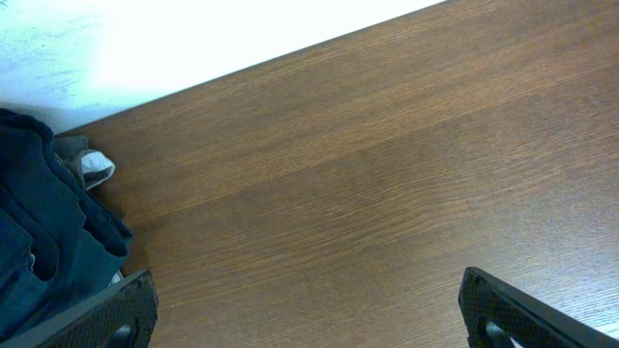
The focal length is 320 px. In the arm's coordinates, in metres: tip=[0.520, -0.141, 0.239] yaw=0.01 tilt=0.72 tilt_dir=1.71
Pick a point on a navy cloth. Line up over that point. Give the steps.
Navy cloth: pixel (65, 238)
Spot straight below the gripper: (334, 265)
Offset right in the picture ≈ -0.265 m
Offset up in the picture ≈ 0.023 m
Picture right, in the arm's axes = (cos(yaw), sin(yaw)) = (cos(0.01), sin(0.01)) = (1.000, 0.010)
Picture up, in the arm's axes = (-sin(yaw), cos(yaw)) = (-0.010, 1.000)
Move = offset right × picture right + offset up × picture up = -0.265 × (1.000, 0.010) + 0.023 × (-0.010, 1.000) = (-0.265, 0.020) m
Target = tip + move = (0.520, -0.141) + (-0.265, 0.020) = (0.255, -0.121) m
Length of the move = √((-0.265)² + 0.020²) = 0.266 m
Already lined up (within 0.02 m)? 0.266 ≥ 0.02, so no
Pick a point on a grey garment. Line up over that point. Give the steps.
Grey garment: pixel (91, 165)
Spot straight below the gripper: (334, 265)
Offset right in the picture ≈ -0.278 m
Offset up in the picture ≈ 0.107 m
Picture right, in the arm's axes = (cos(yaw), sin(yaw)) = (cos(0.01), sin(0.01)) = (1.000, 0.010)
Picture up, in the arm's axes = (-sin(yaw), cos(yaw)) = (-0.010, 1.000)
Move = offset right × picture right + offset up × picture up = -0.278 × (1.000, 0.010) + 0.107 × (-0.010, 1.000) = (-0.279, 0.104) m
Target = tip + move = (0.520, -0.141) + (-0.279, 0.104) = (0.241, -0.037) m
Length of the move = √((-0.279)² + 0.104²) = 0.298 m
Already lined up (within 0.02 m)? 0.298 ≥ 0.02, so no
